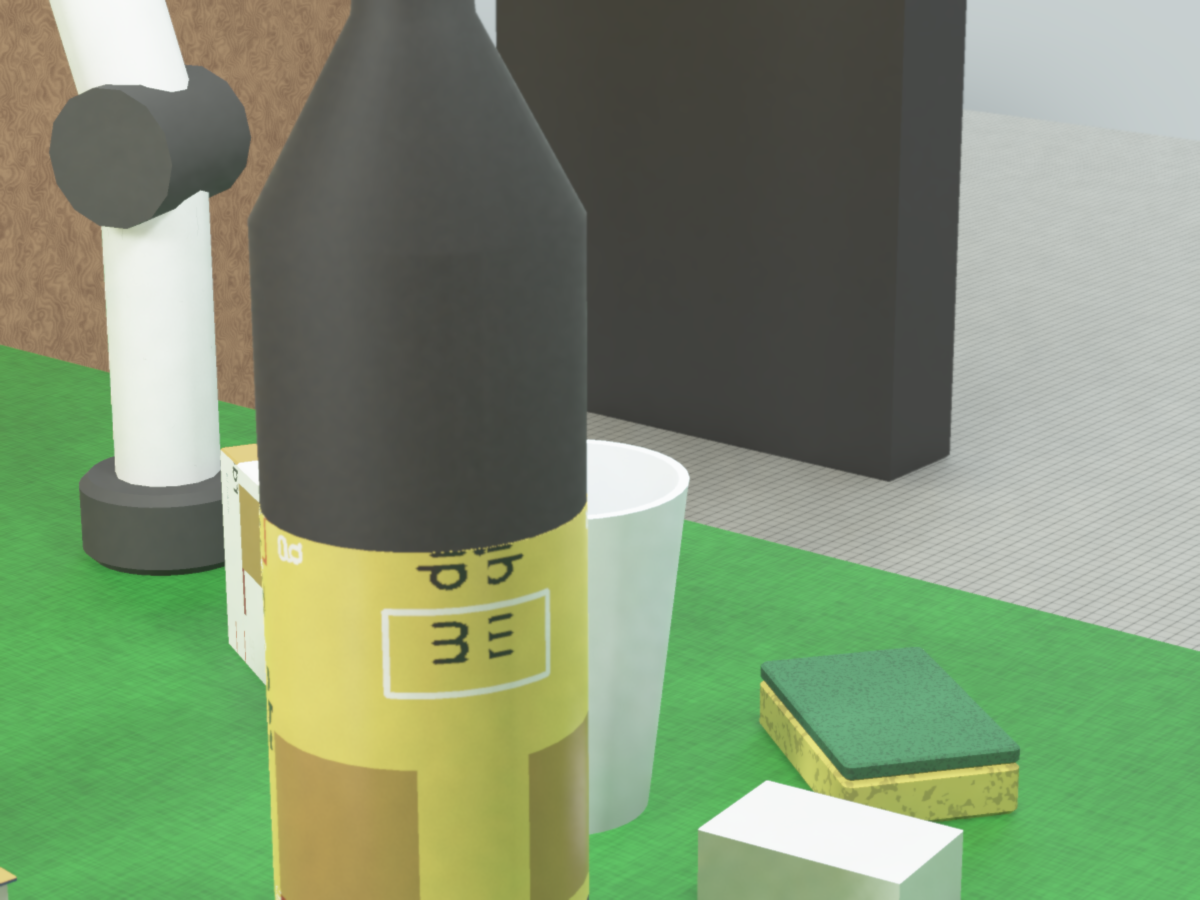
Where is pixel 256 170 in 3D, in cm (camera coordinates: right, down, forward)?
(-27.1, -22.0, 217.2)

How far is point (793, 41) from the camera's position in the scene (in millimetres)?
3421

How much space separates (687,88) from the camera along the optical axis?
3.544m

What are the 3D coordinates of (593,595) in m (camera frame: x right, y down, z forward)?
(-0.002, 0.046, 0.865)

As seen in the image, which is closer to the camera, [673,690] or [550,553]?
[550,553]

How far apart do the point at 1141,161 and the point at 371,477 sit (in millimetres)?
4906

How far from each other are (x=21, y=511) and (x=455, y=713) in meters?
0.550

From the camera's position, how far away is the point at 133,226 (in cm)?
109.8

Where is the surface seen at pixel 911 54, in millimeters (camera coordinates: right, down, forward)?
(377, -479, 3337)

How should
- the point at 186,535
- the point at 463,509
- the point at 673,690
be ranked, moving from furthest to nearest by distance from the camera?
the point at 186,535 → the point at 673,690 → the point at 463,509

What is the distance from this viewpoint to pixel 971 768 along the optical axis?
2.969 feet

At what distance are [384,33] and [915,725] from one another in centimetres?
34.6

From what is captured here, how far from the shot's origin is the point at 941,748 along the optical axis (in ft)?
2.968

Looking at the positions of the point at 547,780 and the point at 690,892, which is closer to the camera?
the point at 547,780

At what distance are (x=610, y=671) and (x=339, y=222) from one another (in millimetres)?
245

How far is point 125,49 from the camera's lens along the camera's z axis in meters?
1.089

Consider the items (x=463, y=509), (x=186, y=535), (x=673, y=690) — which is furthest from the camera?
(x=186, y=535)

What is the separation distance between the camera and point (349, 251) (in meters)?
0.678

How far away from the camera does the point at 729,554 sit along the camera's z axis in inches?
45.67

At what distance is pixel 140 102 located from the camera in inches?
42.39

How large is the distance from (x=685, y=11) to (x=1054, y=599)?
3.067 feet

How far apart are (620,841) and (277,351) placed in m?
0.262

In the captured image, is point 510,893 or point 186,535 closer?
point 510,893
